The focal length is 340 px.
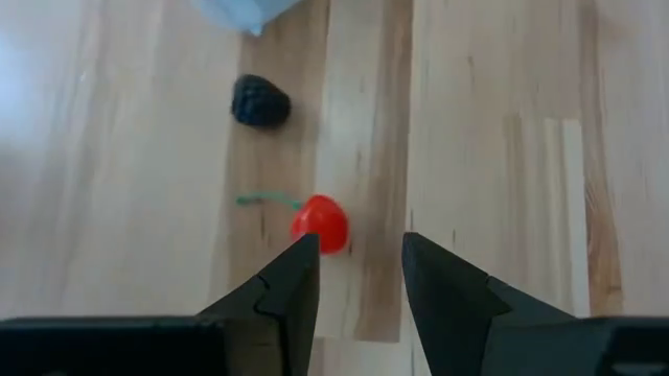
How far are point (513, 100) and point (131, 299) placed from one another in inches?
8.24

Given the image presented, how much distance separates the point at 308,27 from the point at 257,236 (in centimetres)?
11.0

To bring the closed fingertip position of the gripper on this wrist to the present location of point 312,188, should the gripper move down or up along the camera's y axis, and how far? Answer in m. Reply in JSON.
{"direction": "up", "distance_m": 0.020}

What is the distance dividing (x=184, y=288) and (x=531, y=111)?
19.2 centimetres

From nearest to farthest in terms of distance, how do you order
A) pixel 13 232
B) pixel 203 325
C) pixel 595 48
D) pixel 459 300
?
pixel 203 325, pixel 459 300, pixel 13 232, pixel 595 48

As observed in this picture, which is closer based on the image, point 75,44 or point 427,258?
point 427,258

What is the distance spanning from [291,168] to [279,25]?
7.7cm

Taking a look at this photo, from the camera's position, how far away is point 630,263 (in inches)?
6.48

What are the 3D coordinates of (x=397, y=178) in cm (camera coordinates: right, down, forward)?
(2.9, -0.6, 16.3)

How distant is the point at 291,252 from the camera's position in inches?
3.44

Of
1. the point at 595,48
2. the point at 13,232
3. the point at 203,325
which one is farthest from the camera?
the point at 595,48

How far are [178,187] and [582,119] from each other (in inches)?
8.18

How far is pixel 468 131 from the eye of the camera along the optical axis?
16.9cm

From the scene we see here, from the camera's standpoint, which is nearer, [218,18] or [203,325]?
[203,325]

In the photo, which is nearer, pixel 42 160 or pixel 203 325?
pixel 203 325

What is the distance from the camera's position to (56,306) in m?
0.151

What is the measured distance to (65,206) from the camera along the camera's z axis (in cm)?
15.8

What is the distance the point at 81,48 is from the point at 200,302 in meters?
0.143

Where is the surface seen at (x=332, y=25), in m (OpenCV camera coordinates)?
(-0.002, -0.087, 0.176)

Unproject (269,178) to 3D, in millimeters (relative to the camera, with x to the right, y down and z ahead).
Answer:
(-32, -6, 161)

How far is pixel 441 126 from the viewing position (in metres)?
0.168

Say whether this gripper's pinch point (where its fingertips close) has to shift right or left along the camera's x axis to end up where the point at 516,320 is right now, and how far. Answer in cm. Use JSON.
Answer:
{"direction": "right", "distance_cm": 2.0}

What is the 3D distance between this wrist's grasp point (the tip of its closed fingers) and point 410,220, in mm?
56

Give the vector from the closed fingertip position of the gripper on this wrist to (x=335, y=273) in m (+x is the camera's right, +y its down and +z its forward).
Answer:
(-0.011, 0.018, 0.045)

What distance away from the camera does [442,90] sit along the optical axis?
0.562 ft

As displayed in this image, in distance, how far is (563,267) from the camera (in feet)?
0.528

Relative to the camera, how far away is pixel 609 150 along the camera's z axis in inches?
6.84
